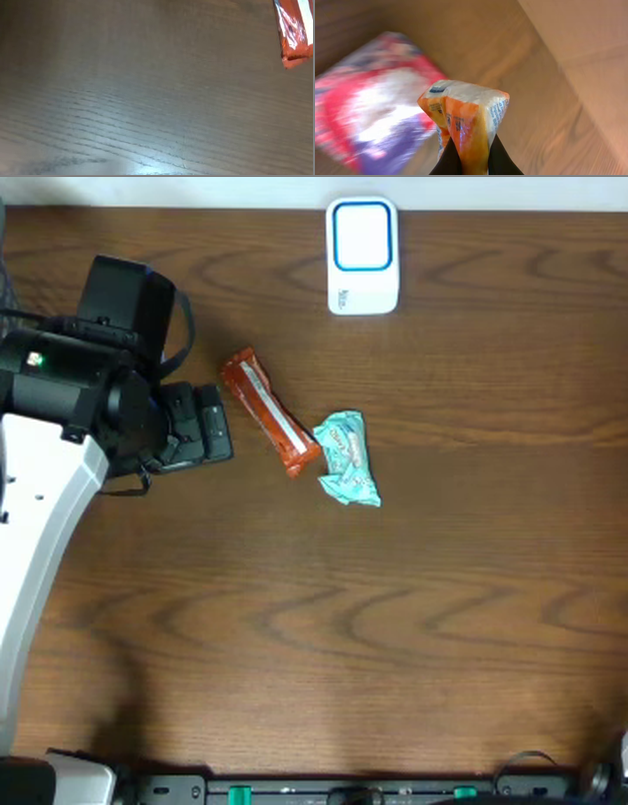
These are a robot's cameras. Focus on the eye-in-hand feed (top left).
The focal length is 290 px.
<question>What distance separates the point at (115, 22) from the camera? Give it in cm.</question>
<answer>29.4cm</answer>
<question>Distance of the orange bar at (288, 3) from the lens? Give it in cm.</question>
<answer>26.1cm</answer>
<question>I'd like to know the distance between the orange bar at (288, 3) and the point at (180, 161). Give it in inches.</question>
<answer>7.7in</answer>
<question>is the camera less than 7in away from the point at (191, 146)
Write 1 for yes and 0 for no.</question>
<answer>0</answer>
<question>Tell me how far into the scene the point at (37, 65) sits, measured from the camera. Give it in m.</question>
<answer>0.302m</answer>
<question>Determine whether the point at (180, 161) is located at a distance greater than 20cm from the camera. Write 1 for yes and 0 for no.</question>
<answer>1</answer>
